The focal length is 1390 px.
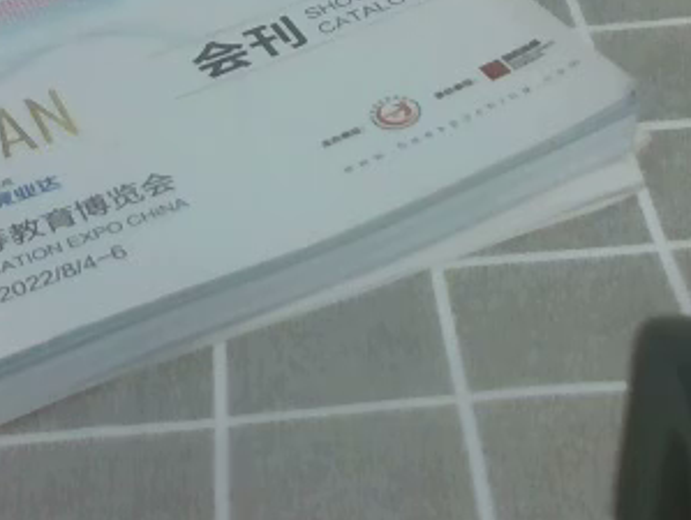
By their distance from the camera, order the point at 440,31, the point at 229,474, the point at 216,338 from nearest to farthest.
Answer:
the point at 229,474, the point at 216,338, the point at 440,31

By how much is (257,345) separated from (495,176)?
0.209 ft

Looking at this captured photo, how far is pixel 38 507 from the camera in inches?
10.62

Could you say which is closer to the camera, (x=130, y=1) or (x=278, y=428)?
(x=278, y=428)

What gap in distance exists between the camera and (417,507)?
0.875 feet

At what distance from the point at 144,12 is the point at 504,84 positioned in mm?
96

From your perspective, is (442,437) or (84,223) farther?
(84,223)

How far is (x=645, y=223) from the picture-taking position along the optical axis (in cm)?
31.2

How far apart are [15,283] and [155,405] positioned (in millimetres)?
40

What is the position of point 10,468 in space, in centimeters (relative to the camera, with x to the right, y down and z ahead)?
(-6.7, 4.2, 27.7)

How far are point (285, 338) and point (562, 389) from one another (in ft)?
0.186

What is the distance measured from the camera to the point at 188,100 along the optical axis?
32.9cm

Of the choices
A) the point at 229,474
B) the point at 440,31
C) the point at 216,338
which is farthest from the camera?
the point at 440,31

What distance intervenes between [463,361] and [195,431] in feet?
0.184

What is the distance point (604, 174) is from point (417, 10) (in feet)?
0.208

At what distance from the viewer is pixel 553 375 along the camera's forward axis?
285 millimetres

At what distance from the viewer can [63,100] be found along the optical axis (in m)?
0.332

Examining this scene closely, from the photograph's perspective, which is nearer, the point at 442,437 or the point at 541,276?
the point at 442,437

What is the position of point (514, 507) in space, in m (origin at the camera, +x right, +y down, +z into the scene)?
(0.030, 0.045, 0.266)

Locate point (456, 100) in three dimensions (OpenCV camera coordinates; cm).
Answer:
(2.5, -3.7, 32.2)

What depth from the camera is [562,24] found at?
35.9 centimetres

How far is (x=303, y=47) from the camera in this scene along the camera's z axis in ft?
1.114

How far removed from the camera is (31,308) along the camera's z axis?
287 millimetres
